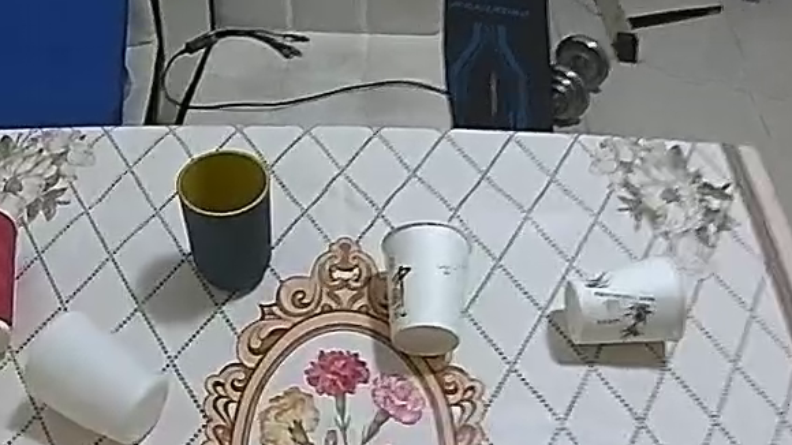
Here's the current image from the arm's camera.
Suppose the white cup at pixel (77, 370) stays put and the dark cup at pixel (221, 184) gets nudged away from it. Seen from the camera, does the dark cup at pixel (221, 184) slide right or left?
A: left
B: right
B
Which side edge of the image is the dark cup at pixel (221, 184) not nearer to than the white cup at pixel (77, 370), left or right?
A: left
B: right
A
